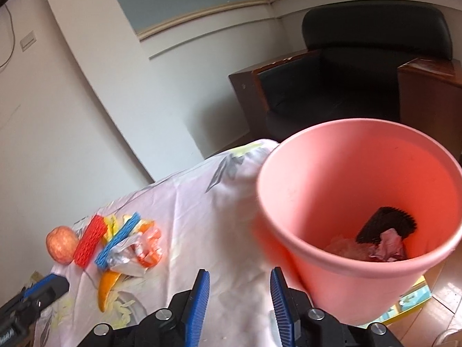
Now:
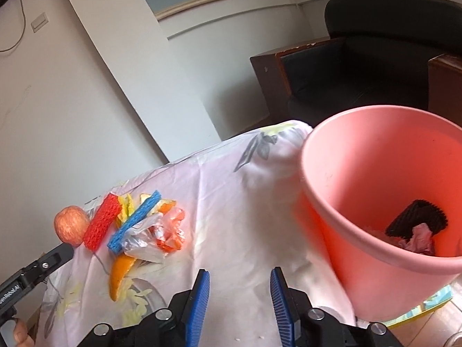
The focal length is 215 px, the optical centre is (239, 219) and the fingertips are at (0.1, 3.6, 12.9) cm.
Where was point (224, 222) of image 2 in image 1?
[195, 238]
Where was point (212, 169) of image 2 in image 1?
[187, 190]
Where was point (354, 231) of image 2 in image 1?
[304, 248]
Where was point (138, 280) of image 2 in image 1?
[123, 292]
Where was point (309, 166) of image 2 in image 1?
[265, 187]
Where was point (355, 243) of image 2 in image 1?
[306, 258]
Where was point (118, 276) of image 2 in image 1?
[105, 289]
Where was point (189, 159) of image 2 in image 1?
[166, 181]
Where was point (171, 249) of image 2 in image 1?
[150, 264]
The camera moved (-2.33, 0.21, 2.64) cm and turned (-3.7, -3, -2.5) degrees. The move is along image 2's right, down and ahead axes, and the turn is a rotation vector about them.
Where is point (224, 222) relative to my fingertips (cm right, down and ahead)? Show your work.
In image 1: (195, 238)
Lens distortion: small
Corrected for the turn = (195, 238) rotated by (3.7, 3, 2.5) degrees = (206, 222)
Shift in x = 206 - 224 = -18 px
Pixels from centre = 206 - 239 = -33 px
Depth = (focal length * move right - pixels from centre * move ahead) / shift = (215 * (-2.33) - (-33) * 2.64) / (-18) = (-500.95 - (-87.12)) / (-18) = -413.83 / (-18) = 23.0 cm
Right of the camera = (x - centre x) * depth / focal length = (224 - 239) * 23.0 / 215 = -1.6 cm
Down from the camera = (y - centre y) * depth / focal length = (222 - 219) * 23.0 / 215 = 0.3 cm
From the fingertips = (right, down, depth) - fingertips = (-1.6, 0.3, 23.0) - (0.1, 3.6, 12.9) = (-1.7, -3.3, 10.1) cm
If I closed now, would that point be between the fingertips? no
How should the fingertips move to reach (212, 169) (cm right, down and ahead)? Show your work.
In image 1: (187, 190)
Lens distortion: too large to triangulate
Depth by eye ≈ 30.0 cm
Right of the camera ≈ -3.8 cm
Down from the camera ≈ -7.2 cm
From the fingertips = (right, down, depth) - fingertips = (-3.8, -7.2, 30.0) - (0.1, 3.6, 12.9) = (-3.9, -10.8, 17.1) cm
If I closed now, would that point be between the fingertips? no
